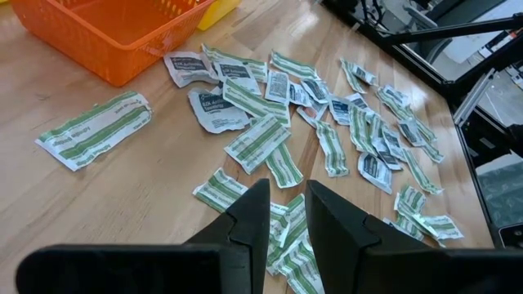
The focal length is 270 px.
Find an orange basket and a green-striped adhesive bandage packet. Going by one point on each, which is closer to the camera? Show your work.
Orange basket: pixel (131, 27), depth ≈ 28.2 cm
Green-striped adhesive bandage packet: pixel (91, 133), depth ≈ 20.1 cm
Depths: 20.1 < 28.2
Answer: green-striped adhesive bandage packet
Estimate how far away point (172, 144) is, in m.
0.230
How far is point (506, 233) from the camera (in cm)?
39.0
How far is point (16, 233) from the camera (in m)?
0.149
